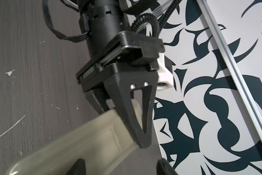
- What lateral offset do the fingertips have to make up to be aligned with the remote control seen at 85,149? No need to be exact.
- 28 mm left
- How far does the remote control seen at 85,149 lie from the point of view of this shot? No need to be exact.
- 105 mm
